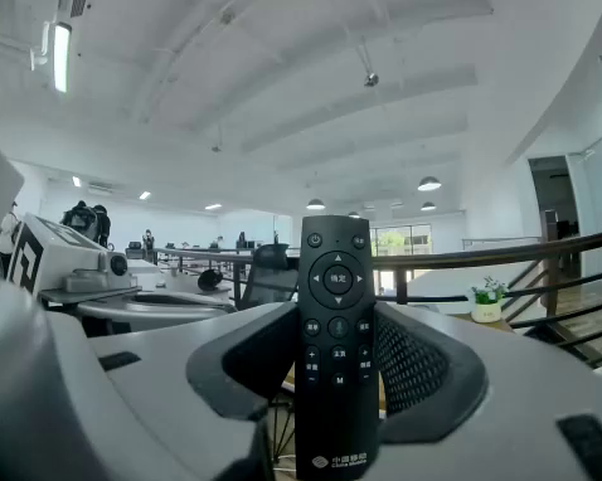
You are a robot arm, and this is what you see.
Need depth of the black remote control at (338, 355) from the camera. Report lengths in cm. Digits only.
10.6

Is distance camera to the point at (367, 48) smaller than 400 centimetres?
yes

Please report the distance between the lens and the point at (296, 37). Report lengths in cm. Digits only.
165.2

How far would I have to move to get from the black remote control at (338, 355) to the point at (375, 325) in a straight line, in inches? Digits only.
1.1

